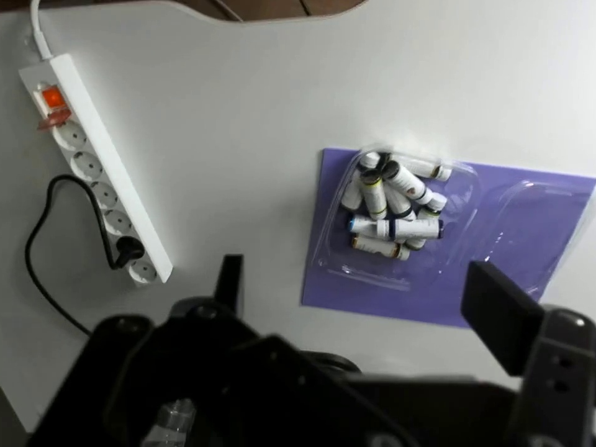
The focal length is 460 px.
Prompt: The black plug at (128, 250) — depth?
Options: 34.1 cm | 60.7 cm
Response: 60.7 cm

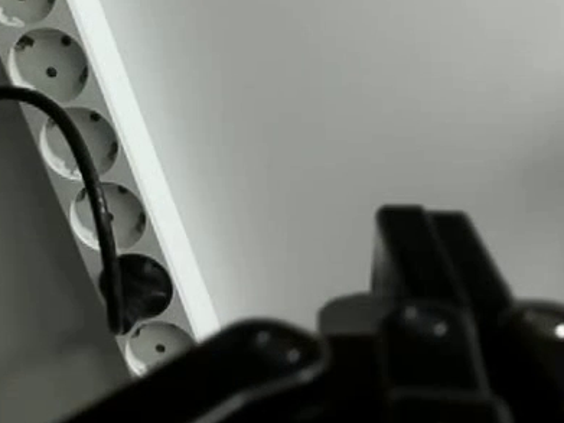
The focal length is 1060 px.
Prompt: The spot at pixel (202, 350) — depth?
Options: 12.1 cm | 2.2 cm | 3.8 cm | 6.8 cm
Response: 12.1 cm

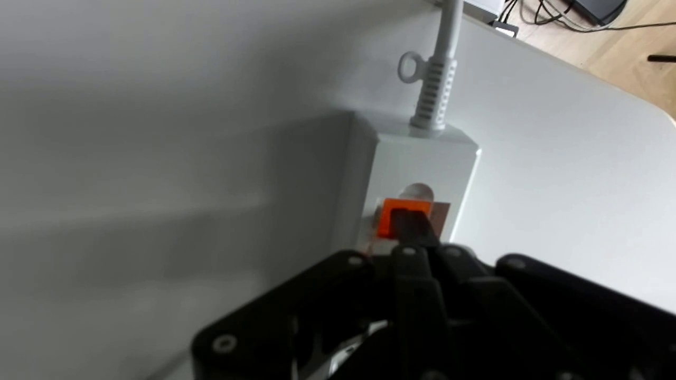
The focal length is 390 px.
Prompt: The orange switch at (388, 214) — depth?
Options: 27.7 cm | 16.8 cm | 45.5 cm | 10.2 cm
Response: 16.8 cm

